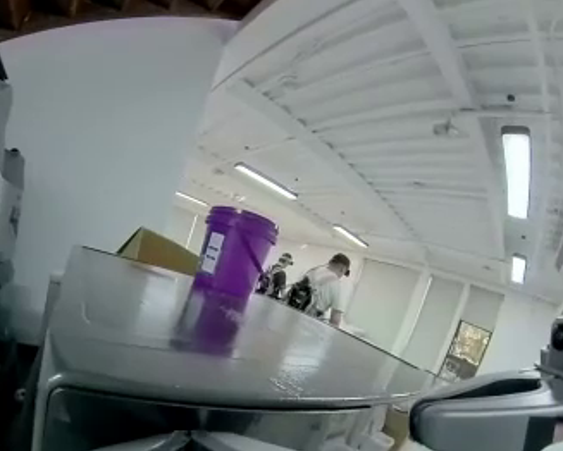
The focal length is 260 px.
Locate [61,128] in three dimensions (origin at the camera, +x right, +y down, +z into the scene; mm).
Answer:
(-1068, -597, 1050)

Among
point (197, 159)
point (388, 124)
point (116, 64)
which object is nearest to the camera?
point (116, 64)

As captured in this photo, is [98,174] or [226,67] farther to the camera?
[226,67]

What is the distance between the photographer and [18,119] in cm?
87.8

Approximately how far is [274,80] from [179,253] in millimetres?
2092

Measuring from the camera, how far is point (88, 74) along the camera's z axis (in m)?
1.123

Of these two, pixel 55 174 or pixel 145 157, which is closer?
pixel 55 174

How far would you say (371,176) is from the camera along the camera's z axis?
3.729 m

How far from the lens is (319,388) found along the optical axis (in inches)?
5.51

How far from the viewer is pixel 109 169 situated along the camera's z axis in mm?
1268

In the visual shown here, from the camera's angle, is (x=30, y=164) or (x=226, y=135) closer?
(x=30, y=164)

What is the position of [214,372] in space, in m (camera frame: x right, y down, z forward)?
(-0.029, 0.071, 0.109)

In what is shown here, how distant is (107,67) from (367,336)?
6.178 meters

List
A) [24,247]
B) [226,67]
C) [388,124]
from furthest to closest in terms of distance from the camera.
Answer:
[388,124] → [226,67] → [24,247]

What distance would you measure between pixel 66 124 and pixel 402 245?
5685mm

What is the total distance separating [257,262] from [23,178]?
3.441ft

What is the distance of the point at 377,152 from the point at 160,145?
2.455m

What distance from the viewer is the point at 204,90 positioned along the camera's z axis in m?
1.672

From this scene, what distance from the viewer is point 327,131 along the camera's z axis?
3.091m

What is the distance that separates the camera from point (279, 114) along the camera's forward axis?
2.875 m

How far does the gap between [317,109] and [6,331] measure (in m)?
3.153

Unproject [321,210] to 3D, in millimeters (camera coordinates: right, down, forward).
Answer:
(792, -298, 5562)

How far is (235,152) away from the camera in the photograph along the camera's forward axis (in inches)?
164.81
